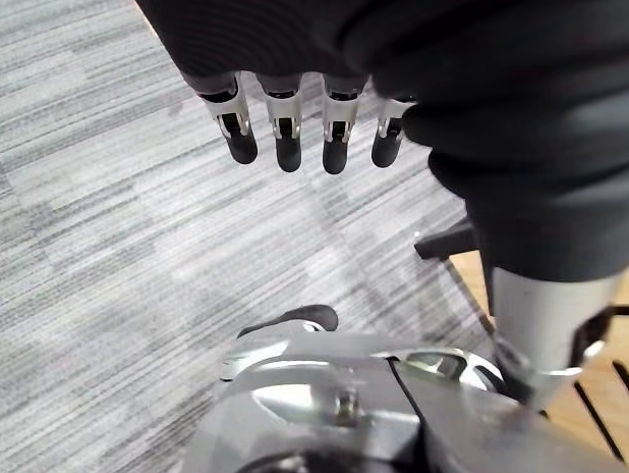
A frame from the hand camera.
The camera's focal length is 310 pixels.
Prompt: 20 cm — is the spot at pixel (216, 94) closer than that to the camera? Write 1 for yes and 0 for no.
Response: 1

Prompt: By how much does the camera's distance to the spot at pixel (176, 167) exceed its distance to the spot at pixel (498, 419)? Answer in centimetres. Leave out the unit.
Response: 52.9

Prompt: Estimate how far from the lens the spot at pixel (104, 320) is. Answer in centimetres. Leave out the unit.
Response: 52.9

Prompt: Which is the closer of the two, the spot at pixel (250, 205) or the spot at pixel (315, 454)?
Response: spot at pixel (315, 454)

Prompt: How far is the spot at pixel (389, 220) from me, looking through this camera? Answer in centimetres. Leave out the unit.
Response: 68.4

